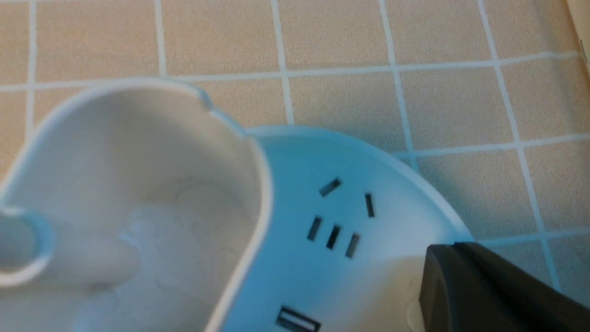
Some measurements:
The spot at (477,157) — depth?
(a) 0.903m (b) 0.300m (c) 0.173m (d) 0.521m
c

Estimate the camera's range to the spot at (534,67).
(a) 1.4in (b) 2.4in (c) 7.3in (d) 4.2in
c

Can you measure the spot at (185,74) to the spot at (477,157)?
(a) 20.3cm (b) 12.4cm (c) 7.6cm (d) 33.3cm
b

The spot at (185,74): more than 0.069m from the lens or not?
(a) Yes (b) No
a

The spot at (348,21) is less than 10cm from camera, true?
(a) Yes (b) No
b

